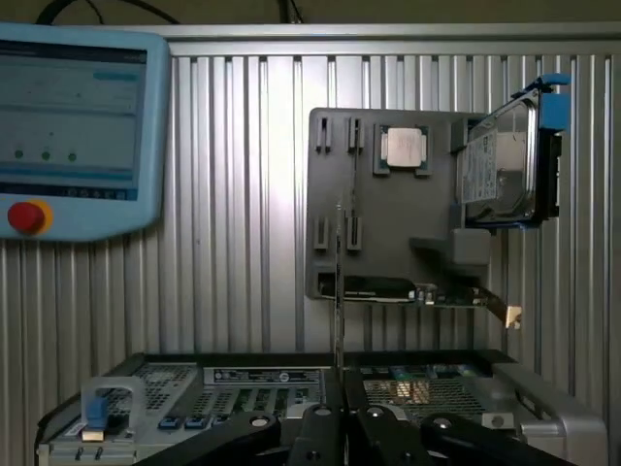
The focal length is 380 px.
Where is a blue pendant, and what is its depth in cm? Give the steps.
Position in the image: (78, 127)
Opposite edges: (85, 27), (85, 241)
Apparent size = 241 − 27 = 214 px
Physical size ≈ 22.9 cm
Distance from the camera = focal length × physical size / apparent size = 380 × 22.9 / 214 = 40.7 cm
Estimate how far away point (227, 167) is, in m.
0.441
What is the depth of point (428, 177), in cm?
43.4
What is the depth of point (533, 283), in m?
0.445
